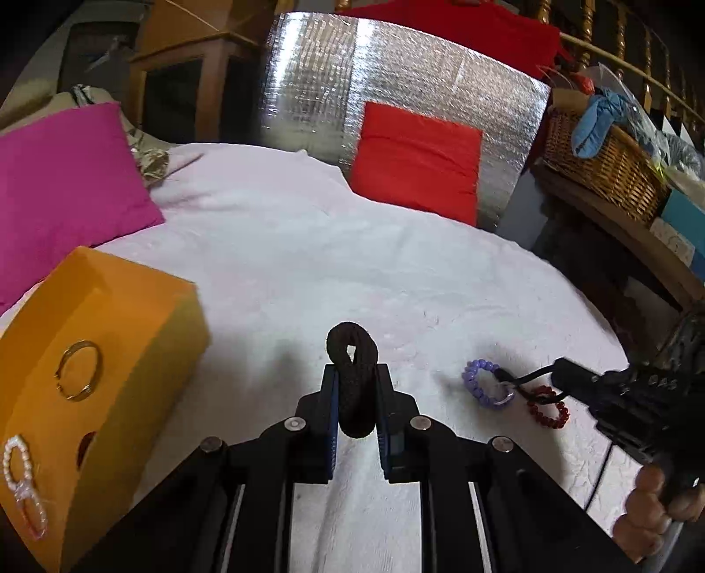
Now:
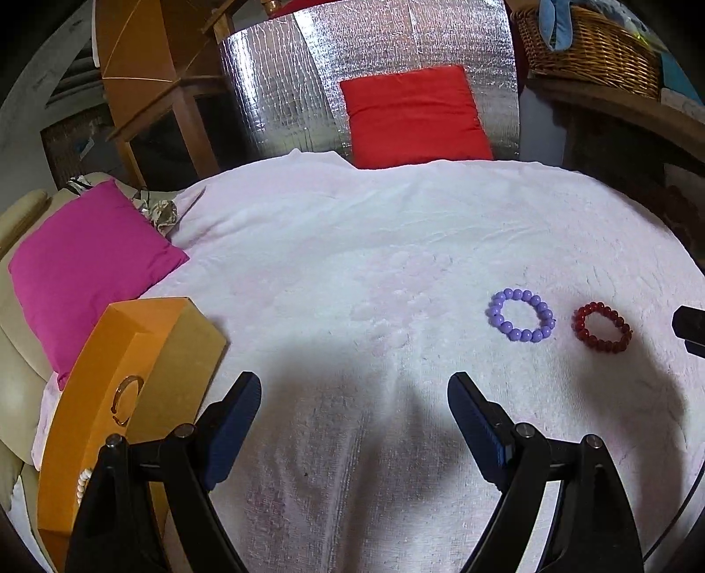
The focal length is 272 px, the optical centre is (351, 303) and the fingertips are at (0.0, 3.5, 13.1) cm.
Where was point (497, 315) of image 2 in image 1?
[471, 380]
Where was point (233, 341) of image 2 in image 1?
[213, 339]
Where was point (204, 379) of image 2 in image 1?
[181, 374]
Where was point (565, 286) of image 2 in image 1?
[524, 367]
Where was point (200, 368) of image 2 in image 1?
[180, 362]
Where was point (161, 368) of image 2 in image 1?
[150, 354]
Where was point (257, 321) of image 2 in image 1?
[239, 325]
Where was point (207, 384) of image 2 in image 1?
[182, 380]
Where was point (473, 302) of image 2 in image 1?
[452, 363]
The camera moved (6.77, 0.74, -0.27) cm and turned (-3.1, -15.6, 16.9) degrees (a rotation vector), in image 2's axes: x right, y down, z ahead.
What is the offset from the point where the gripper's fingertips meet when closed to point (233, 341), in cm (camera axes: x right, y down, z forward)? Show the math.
In image 1: (213, 339)
Lens distortion: significant, but it mostly cancels in the depth
With the camera's turn undone = (213, 339) rotated by (3.1, 15.6, -16.9) degrees = (309, 346)
Disparity in x = 309 - 233 = 76 px
Pixels from centre = 309 - 351 = -42 px
Depth = (focal length * move right - pixels from centre * move ahead) / disparity = (272 * 6.77 - (-42) * (-0.27)) / 76 = (1841.44 - 11.34) / 76 = 1830.1 / 76 = 24.1 cm
Right of the camera: about -11.4 cm
Down from the camera: about 3.7 cm
From the fingertips = (right, down, depth) - fingertips = (-11.4, 3.7, 24.1) - (0.0, 3.5, 13.1) = (-11.4, 0.2, 11.0) cm
Between the fingers? no
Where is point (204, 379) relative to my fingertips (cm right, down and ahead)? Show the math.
In image 1: (181, 374)
Lens distortion: significant, but it mostly cancels in the depth
With the camera's turn undone = (181, 374) rotated by (3.1, 15.6, -16.9) degrees = (293, 383)
Disparity in x = 293 - 204 = 89 px
Pixels from centre = 293 - 351 = -58 px
Depth = (focal length * move right - pixels from centre * move ahead) / disparity = (272 * 6.77 - (-58) * (-0.27)) / 89 = (1841.44 - 15.66) / 89 = 1825.78 / 89 = 20.5 cm
Right of the camera: about -12.9 cm
Down from the camera: about 6.6 cm
From the fingertips = (right, down, depth) - fingertips = (-12.9, 6.6, 20.5) - (0.0, 3.5, 13.1) = (-12.9, 3.1, 7.4) cm
Between the fingers? no
